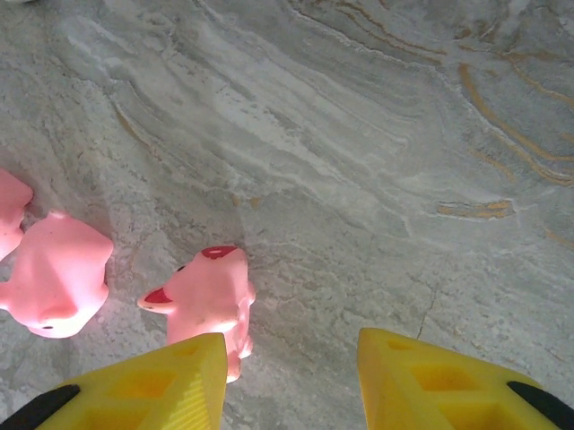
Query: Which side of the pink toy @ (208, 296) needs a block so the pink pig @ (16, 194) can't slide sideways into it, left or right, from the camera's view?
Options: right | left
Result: left
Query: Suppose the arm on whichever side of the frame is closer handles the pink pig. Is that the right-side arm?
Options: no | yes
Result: no
